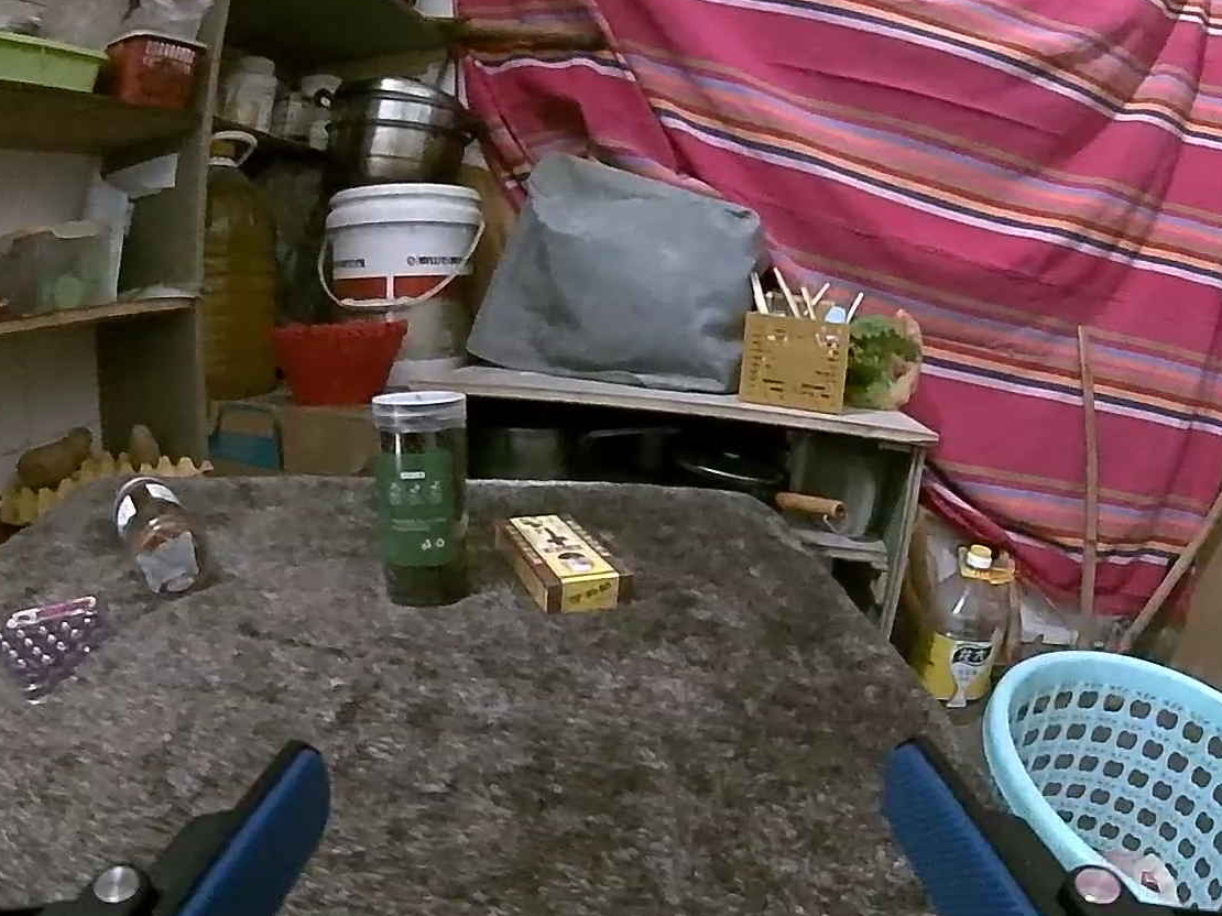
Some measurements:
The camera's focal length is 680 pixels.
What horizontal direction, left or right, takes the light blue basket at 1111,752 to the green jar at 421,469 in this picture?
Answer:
left
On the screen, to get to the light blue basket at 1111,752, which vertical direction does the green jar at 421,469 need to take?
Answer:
down
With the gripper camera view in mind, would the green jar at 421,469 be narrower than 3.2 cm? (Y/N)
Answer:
N
